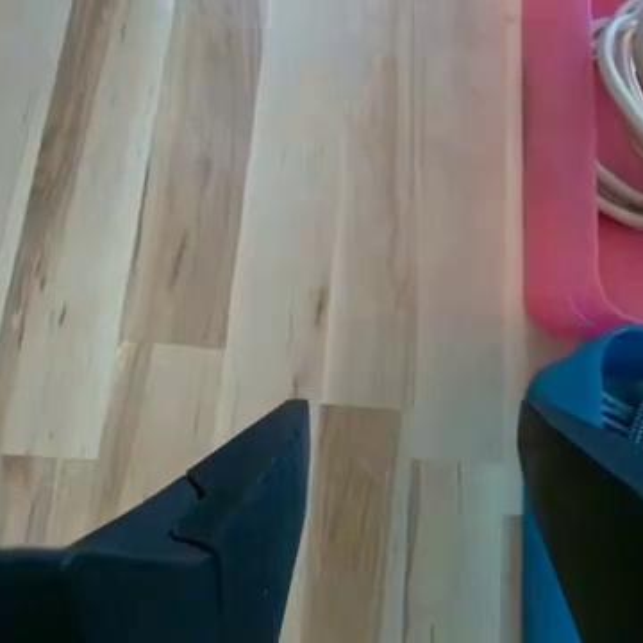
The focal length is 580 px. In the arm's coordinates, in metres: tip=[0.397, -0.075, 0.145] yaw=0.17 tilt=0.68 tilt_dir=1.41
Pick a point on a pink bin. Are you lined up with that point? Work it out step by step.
Pink bin: pixel (554, 268)
Going straight down, the gripper lands at: (304, 457)
Offset right in the picture ≈ 0.108 m
Offset up in the picture ≈ 0.085 m
Picture right, in the arm's axes = (cos(yaw), sin(yaw)) = (cos(0.17), sin(0.17)) = (0.986, 0.169)
Picture up, in the arm's axes = (-sin(yaw), cos(yaw)) = (-0.169, 0.986)
Move = offset right × picture right + offset up × picture up = 0.108 × (0.986, 0.169) + 0.085 × (-0.169, 0.986) = (0.092, 0.102) m
Target = tip + move = (0.397, -0.075) + (0.092, 0.102) = (0.489, 0.027) m
Length of the move = √(0.092² + 0.102²) = 0.137 m
Lined up (within 0.02 m)? 0.137 ≥ 0.02, so no
